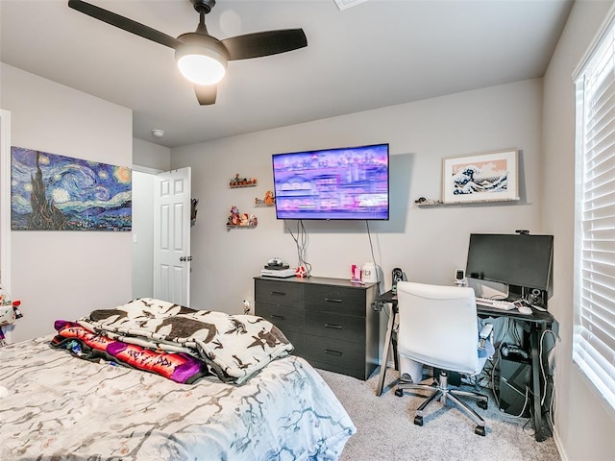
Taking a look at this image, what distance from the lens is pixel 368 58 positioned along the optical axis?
222 cm

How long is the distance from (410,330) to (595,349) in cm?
100

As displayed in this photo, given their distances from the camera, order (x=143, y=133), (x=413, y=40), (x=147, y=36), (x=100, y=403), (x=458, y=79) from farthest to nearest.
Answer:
(x=143, y=133)
(x=458, y=79)
(x=413, y=40)
(x=147, y=36)
(x=100, y=403)

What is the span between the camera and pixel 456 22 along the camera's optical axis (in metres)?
1.85

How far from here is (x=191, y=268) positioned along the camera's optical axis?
437cm

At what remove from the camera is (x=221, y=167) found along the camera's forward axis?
162 inches

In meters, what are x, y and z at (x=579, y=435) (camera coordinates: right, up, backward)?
(1.30, -0.98, -1.49)

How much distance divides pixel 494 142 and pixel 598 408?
2059 mm

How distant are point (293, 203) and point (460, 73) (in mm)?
1857

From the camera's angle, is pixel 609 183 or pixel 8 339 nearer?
pixel 609 183

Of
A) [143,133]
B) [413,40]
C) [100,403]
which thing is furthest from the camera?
[143,133]

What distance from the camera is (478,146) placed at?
271 cm

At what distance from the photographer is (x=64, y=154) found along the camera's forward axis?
105 inches

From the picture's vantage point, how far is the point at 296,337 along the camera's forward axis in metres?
3.07

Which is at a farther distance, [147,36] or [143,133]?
[143,133]

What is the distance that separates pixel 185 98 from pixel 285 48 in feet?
5.18

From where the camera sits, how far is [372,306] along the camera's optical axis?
2877mm

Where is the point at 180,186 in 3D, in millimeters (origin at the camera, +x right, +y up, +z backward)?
(-1611, 553, -3934)

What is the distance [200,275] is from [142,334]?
282 cm

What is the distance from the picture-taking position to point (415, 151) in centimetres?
297

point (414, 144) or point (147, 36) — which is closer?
point (147, 36)

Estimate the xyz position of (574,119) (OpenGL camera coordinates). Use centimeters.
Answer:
(143, 59, -167)

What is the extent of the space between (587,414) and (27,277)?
143 inches
